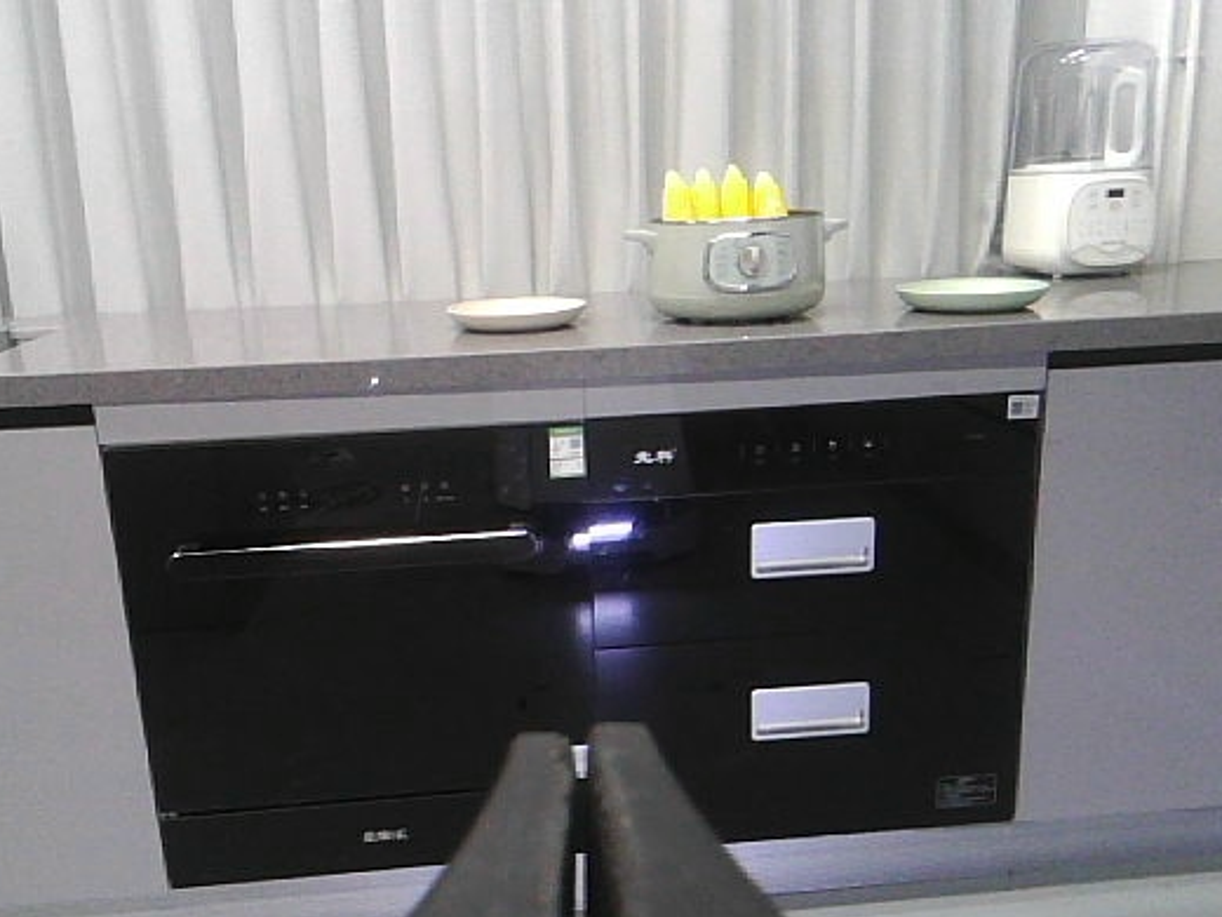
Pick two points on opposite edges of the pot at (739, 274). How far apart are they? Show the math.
True size ≈ 12.7 cm
Edges: (735, 220), (744, 320)
Size in the image = √((744 − 735)² + (320 − 220)²) = 100 px
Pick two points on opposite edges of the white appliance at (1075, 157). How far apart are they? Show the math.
True size ≈ 21.8 cm
Edges: (1011, 157), (1150, 157)
Size in the image = 1150 − 1011 = 139 px
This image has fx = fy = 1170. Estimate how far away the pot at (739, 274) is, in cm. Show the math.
Depth = focal length × true size / size in the image = 1170 × 12.7 / 100 = 148.6 cm
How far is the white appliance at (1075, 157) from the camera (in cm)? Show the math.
Depth = focal length × true size / size in the image = 1170 × 21.8 / 139 = 183.5 cm
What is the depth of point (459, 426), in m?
1.441
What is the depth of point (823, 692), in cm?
159.4
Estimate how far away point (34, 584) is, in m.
1.445
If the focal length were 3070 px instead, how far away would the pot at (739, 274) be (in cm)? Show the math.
Depth = focal length × true size / size in the image = 3070 × 12.7 / 100 = 389.9 cm
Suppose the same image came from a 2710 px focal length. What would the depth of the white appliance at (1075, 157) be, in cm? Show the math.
Depth = focal length × true size / size in the image = 2710 × 21.8 / 139 = 425.0 cm
